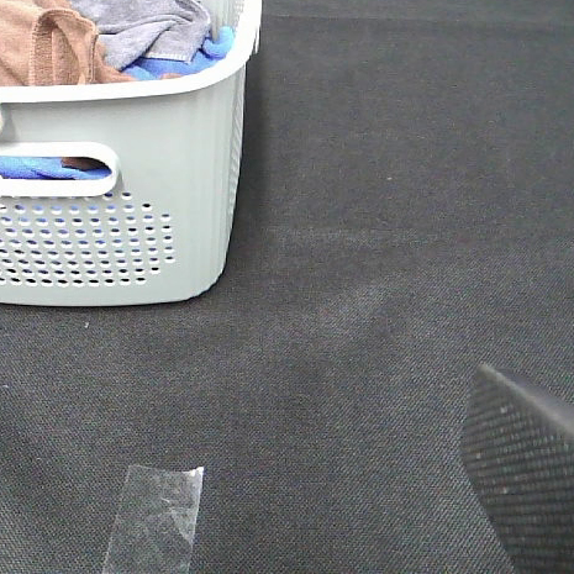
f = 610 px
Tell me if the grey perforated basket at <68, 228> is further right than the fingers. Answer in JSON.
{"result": false}
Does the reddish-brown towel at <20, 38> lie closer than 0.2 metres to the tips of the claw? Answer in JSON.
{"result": false}
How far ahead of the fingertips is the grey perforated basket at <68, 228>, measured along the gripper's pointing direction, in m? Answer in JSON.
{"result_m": 0.235}
